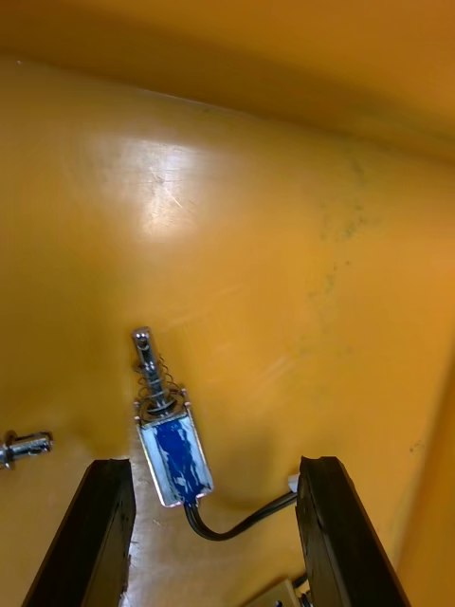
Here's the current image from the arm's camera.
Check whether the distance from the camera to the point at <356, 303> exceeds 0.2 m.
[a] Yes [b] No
b
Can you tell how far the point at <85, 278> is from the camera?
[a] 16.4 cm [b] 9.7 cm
b
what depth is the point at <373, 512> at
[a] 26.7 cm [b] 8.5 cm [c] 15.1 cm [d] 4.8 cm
c
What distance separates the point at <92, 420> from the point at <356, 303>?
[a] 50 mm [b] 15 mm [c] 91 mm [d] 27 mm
c
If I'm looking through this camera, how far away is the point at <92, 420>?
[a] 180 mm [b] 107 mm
b
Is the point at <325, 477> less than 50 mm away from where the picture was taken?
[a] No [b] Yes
a
